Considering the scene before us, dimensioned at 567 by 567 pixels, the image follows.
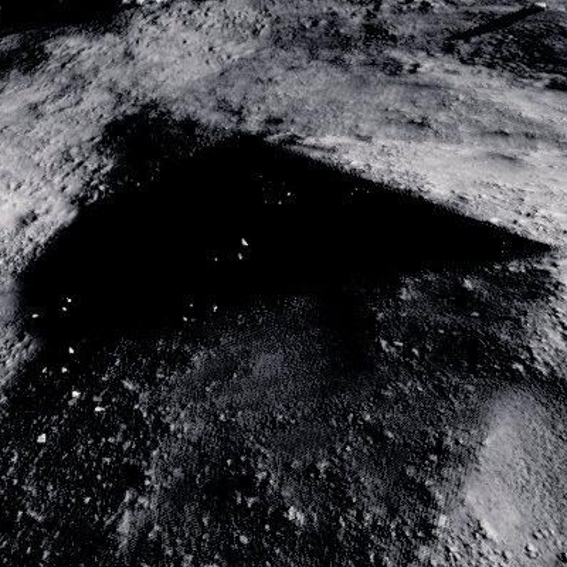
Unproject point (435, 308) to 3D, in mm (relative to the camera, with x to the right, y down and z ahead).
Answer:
(1003, 177, 3160)

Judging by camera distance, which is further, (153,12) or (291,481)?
(153,12)

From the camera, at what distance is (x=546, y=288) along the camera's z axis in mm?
3045

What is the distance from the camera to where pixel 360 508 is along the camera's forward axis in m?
1.96

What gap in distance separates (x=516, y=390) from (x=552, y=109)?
7.25 metres

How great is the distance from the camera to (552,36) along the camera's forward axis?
41.0 ft

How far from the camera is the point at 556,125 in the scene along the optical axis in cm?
731

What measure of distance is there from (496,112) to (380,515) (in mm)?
7863

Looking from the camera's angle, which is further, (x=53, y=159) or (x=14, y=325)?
(x=53, y=159)

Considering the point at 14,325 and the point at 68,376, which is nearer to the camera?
the point at 68,376

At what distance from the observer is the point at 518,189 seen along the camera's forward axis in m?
4.82

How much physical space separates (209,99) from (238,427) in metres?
10.3

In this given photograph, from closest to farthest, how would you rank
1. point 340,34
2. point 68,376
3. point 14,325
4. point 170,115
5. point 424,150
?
point 68,376 → point 14,325 → point 424,150 → point 170,115 → point 340,34

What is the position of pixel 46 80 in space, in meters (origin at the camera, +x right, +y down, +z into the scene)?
(-7.20, -6.10, 13.34)

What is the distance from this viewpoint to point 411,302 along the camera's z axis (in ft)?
10.8

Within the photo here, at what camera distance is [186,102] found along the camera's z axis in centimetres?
1127

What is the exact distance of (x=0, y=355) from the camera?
4201mm

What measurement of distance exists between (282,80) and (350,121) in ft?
12.9

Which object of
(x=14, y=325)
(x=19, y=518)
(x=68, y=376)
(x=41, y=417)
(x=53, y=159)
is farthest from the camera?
(x=53, y=159)

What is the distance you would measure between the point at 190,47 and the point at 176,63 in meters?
1.55

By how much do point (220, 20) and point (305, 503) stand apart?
61.7 feet

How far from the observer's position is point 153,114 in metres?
10.9

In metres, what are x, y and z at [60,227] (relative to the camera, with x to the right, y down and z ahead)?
(-3.80, -0.94, 7.39)
